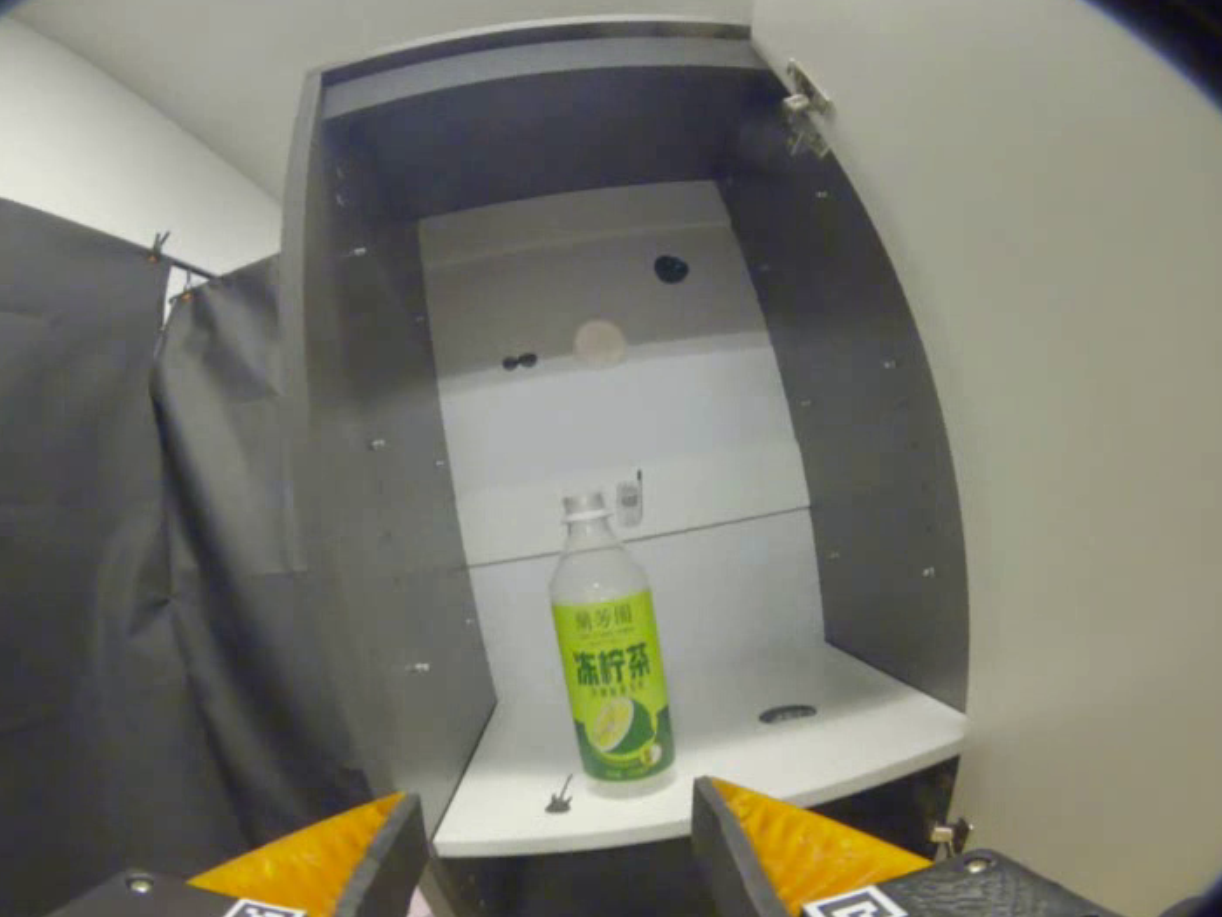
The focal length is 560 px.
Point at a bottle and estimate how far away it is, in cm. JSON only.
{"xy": [603, 596], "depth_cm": 32.6}
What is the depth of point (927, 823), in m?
0.296
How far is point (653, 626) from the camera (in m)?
0.337
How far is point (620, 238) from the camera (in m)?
0.591
